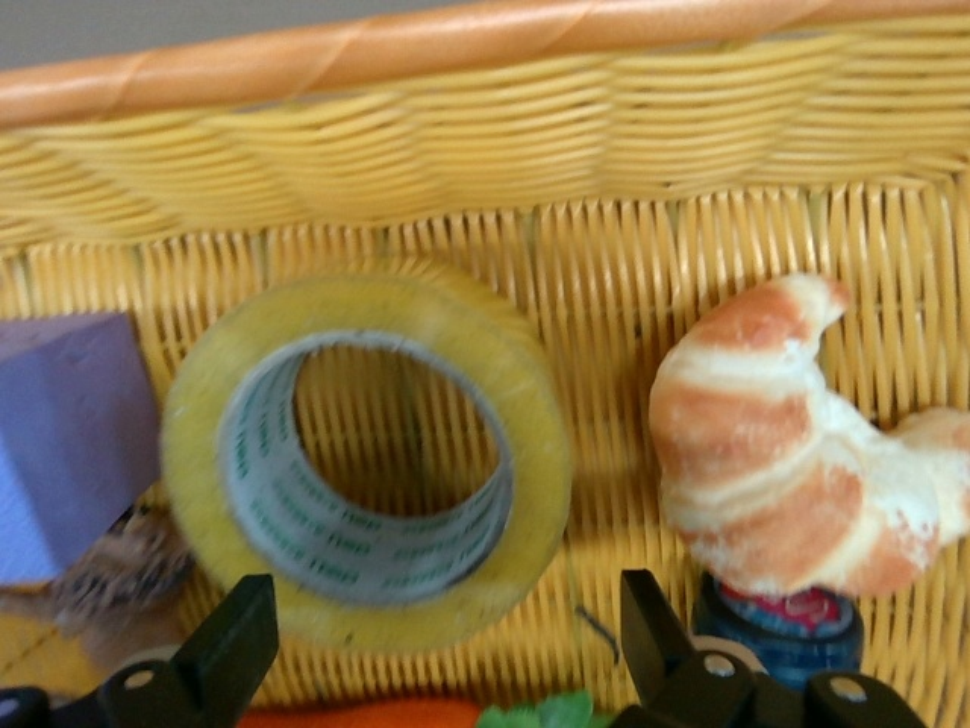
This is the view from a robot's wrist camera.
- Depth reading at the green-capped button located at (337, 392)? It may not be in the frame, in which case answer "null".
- null
